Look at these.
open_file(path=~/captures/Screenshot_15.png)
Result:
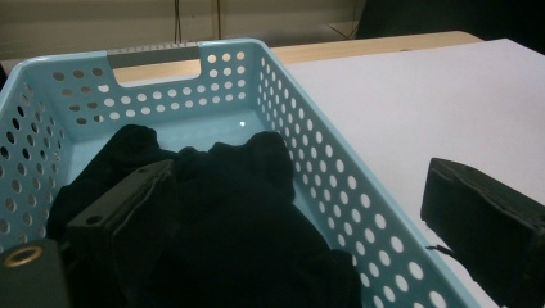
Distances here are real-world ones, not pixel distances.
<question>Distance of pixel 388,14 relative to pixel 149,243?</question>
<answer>About 66.7 inches.</answer>
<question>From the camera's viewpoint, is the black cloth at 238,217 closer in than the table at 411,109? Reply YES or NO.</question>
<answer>YES.</answer>
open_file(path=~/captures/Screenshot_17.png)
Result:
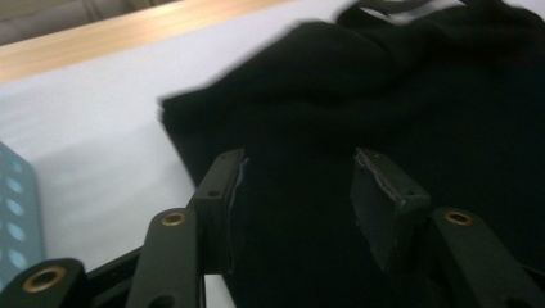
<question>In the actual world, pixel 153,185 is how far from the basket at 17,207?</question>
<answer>About 2.6 inches.</answer>
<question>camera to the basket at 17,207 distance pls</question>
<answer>About 5.7 inches.</answer>
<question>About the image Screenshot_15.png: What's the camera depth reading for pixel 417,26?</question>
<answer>About 57.1 inches.</answer>
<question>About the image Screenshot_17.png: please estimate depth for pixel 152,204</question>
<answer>About 6.8 inches.</answer>
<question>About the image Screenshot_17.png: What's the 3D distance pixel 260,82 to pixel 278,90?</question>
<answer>About 0.6 inches.</answer>
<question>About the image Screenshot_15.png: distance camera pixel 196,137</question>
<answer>About 11.5 inches.</answer>
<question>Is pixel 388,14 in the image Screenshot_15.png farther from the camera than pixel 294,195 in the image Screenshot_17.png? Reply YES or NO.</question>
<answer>YES.</answer>
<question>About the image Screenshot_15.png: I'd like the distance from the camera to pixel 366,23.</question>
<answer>About 59.9 inches.</answer>
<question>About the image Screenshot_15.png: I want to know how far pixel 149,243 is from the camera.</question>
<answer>About 3.1 inches.</answer>
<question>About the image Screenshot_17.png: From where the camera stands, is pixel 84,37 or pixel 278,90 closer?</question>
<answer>Pixel 278,90.</answer>
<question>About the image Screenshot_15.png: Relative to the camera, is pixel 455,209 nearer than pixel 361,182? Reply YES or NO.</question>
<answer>YES.</answer>
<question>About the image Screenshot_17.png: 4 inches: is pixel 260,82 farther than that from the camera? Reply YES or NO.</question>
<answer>YES.</answer>
